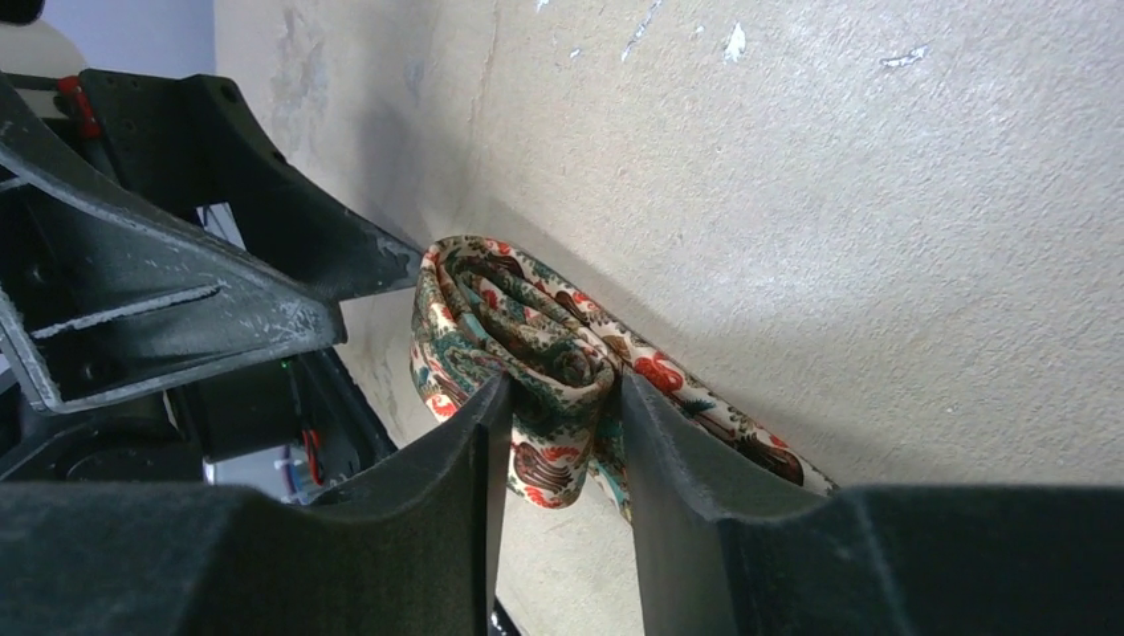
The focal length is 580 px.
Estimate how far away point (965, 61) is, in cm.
9.6
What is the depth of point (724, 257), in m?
0.137
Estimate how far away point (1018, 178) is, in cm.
9.3
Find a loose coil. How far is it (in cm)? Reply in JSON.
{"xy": [525, 312], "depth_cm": 17.4}
